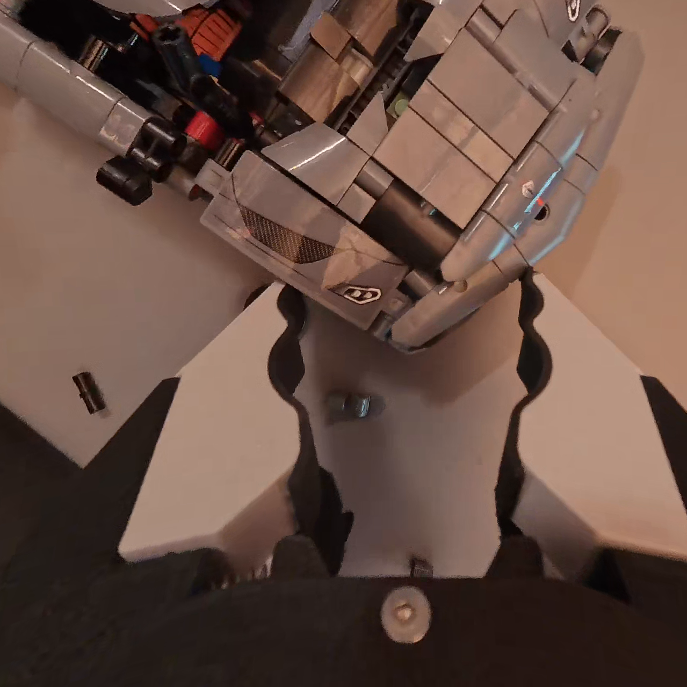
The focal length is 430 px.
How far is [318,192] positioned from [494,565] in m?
0.091

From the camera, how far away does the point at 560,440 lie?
72mm

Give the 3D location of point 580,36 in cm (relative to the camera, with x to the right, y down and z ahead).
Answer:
(6.9, -9.0, 11.0)

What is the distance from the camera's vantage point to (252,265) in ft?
0.571

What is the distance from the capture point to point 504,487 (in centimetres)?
7.8

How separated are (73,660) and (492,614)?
4.8 centimetres

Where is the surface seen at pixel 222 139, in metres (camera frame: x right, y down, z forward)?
(-0.032, -0.058, 0.124)

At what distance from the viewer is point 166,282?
7.05 inches

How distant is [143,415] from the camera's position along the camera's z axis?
8.8 cm

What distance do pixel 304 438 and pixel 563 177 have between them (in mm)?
101

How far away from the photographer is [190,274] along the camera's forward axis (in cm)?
17.7

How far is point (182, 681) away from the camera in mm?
50

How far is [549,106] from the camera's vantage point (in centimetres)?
10.4

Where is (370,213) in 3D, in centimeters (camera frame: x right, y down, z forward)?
(0.8, -3.5, 11.3)

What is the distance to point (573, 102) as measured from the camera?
10.4 cm

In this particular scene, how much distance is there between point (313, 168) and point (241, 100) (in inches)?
1.28
